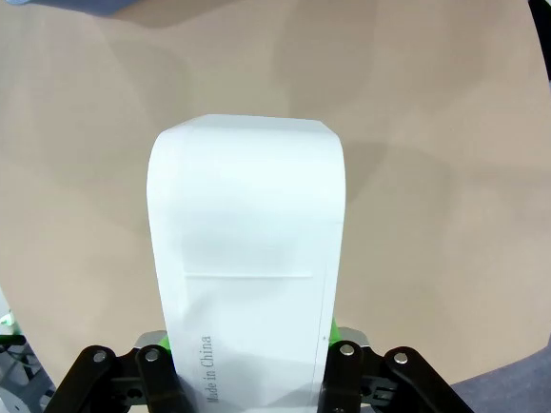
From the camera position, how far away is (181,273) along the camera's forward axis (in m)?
0.082

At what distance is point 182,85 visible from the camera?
0.782 feet

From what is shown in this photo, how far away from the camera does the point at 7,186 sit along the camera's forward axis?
283 millimetres

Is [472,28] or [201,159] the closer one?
[201,159]

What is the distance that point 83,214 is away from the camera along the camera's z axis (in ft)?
0.906

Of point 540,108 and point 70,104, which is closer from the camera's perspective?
point 540,108

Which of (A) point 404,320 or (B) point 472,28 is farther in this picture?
(A) point 404,320

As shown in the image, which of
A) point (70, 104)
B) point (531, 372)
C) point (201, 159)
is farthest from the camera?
point (531, 372)

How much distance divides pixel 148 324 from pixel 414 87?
0.301 metres

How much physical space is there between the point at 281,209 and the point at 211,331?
0.128ft

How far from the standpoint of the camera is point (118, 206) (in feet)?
0.884

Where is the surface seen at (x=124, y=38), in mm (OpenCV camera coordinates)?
(-121, -134, 234)

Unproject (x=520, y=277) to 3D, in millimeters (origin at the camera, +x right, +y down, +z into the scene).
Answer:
(210, 60, 239)

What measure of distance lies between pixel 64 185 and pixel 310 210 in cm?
27.9

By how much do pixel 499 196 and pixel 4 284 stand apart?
1.707 feet

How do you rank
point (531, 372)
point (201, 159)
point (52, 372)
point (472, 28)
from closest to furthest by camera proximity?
point (201, 159), point (472, 28), point (52, 372), point (531, 372)

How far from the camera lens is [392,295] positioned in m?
0.257

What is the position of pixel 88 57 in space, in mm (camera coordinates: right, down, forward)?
(-158, -126, 241)

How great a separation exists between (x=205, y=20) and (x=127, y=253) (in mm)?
200

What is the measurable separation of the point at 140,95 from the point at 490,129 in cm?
26.6

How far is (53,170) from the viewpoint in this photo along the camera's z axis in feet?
0.887

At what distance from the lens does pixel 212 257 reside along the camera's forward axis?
81mm

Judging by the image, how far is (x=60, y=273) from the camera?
298mm
